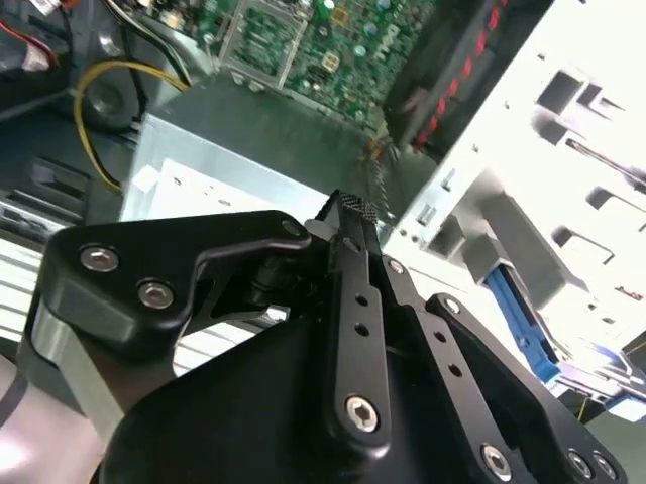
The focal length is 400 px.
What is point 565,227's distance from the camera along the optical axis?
0.387 m

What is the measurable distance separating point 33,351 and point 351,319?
6.2 centimetres

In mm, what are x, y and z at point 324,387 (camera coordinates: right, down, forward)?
(1, 25, 66)

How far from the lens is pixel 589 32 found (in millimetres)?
305

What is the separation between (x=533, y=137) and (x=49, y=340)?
1.227ft

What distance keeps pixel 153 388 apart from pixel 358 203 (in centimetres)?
10.9

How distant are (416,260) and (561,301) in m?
0.174

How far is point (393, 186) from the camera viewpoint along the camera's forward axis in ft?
0.883

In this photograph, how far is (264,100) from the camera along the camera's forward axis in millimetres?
297

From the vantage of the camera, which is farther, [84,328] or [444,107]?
[444,107]

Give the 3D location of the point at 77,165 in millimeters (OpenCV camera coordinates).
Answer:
(-175, -54, 286)

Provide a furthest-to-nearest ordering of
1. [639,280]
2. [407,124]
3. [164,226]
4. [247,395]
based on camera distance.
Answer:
[639,280], [407,124], [164,226], [247,395]

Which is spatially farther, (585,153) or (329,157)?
(585,153)

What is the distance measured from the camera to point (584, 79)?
0.923 feet

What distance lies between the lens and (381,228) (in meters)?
0.224

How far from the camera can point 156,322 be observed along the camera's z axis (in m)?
0.066

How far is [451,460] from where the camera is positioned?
6.7 cm

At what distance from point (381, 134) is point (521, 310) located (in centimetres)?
18.5

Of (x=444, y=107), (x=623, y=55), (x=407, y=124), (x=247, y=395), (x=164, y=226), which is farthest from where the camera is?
(x=623, y=55)

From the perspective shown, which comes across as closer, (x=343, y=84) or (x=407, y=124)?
(x=407, y=124)

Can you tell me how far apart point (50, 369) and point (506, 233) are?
1.124 ft

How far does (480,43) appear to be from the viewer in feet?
0.546

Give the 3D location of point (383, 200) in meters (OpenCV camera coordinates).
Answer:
(0.038, -0.025, 0.246)
